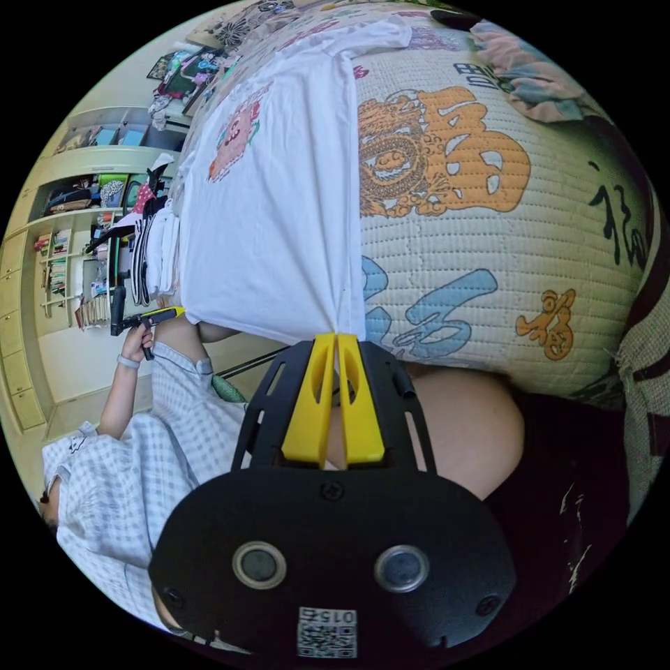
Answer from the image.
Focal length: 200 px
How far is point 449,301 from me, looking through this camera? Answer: About 12.5 cm.
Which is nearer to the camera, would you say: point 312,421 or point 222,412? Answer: Closer: point 312,421
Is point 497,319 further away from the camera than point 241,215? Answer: no
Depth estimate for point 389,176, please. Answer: Its depth is about 12.6 cm.
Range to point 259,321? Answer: 27.3 cm.
